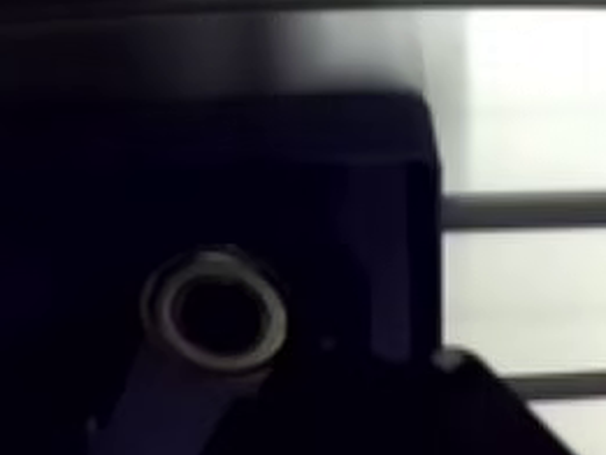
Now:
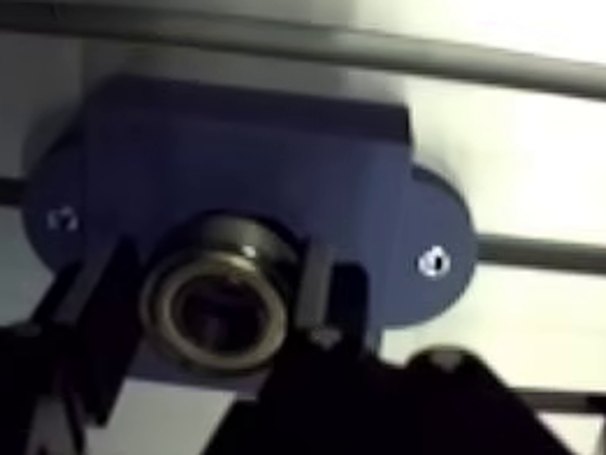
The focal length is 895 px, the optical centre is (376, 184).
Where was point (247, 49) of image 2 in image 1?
out of view
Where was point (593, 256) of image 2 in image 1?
out of view
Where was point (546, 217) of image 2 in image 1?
out of view
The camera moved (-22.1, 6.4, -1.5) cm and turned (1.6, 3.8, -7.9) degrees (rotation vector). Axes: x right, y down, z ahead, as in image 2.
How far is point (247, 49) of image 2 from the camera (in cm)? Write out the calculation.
Same point in image 1: out of view, so can't triangulate
Depth ≈ 21.6 cm
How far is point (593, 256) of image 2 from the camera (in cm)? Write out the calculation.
Same point in image 1: out of view, so can't triangulate
Depth ≈ 24.7 cm
